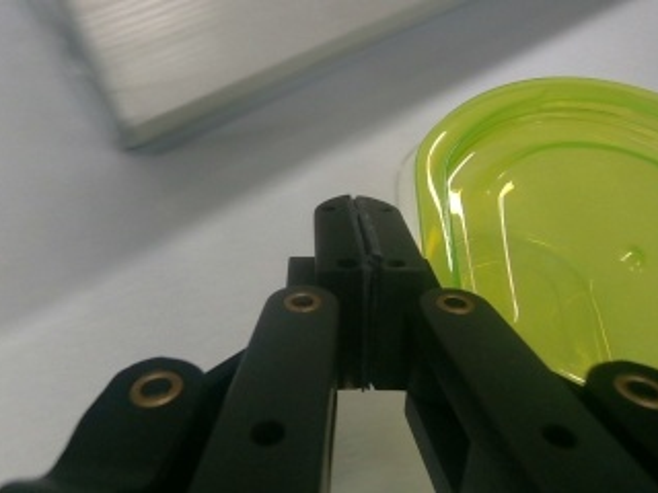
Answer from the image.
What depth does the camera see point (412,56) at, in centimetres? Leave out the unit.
20.6
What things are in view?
A black gripper, a translucent yellow-green container and a silvery, straight-edged object.
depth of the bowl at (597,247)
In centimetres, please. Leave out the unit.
16.5
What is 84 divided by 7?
12.
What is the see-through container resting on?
The see-through container is resting on a whitish surface.
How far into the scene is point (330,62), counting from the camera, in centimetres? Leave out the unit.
19.5
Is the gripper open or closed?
Closed.
